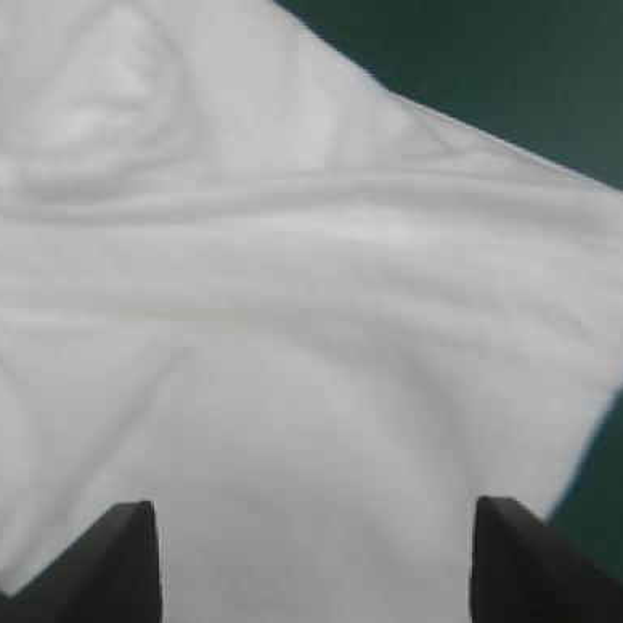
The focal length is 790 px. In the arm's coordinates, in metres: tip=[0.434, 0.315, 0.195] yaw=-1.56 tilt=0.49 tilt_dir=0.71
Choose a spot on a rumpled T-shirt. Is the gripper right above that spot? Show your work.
Rumpled T-shirt: pixel (235, 354)
Going straight down, the gripper lands at: (414, 474)
Offset right in the picture ≈ -0.053 m
Offset up in the picture ≈ 0.031 m
Picture right, in the arm's axes = (cos(yaw), sin(yaw)) = (cos(-1.56), sin(-1.56)) = (0.011, -1.000)
Picture up, in the arm's axes = (-sin(yaw), cos(yaw)) = (1.000, 0.011)
Move = offset right * picture right + offset up * picture up = -0.053 * (0.011, -1.000) + 0.031 * (1.000, 0.011) = (0.030, 0.053) m
New position = tip + move = (0.434, 0.315) + (0.030, 0.053) = (0.464, 0.368) m
Length of the move = sqrt(0.030^2 + 0.053^2) = 0.061 m
Lined up (within 0.02 m)? 0.061 >= 0.02, so no
